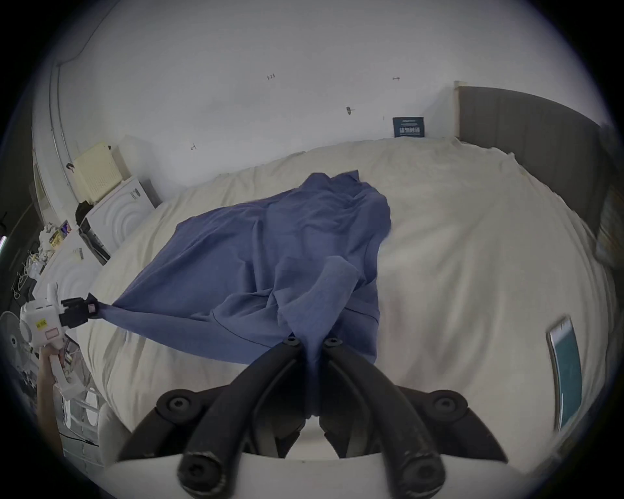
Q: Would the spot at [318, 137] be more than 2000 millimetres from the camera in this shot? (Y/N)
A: N
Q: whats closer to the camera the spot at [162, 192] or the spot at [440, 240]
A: the spot at [440, 240]
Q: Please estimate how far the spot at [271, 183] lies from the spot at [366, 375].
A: roughly 605 millimetres
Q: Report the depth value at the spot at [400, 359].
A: roughly 152 millimetres
